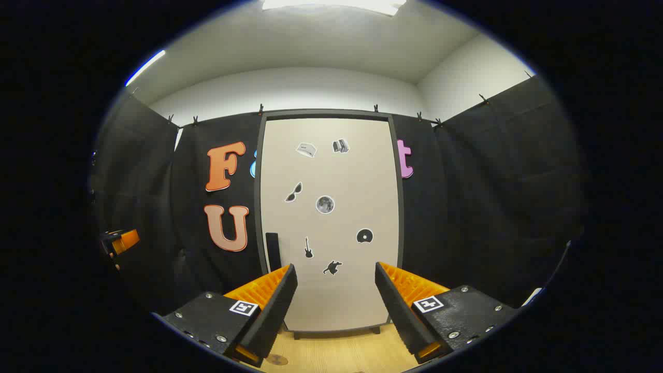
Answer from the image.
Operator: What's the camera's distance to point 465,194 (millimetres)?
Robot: 889 mm
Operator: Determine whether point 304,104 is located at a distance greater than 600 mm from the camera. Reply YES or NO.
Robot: YES
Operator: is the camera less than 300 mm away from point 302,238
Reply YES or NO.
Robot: NO
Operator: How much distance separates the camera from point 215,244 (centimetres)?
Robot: 78.0 cm
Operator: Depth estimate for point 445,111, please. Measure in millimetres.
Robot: 1377 mm
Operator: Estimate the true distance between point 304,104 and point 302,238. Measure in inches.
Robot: 56.7 in
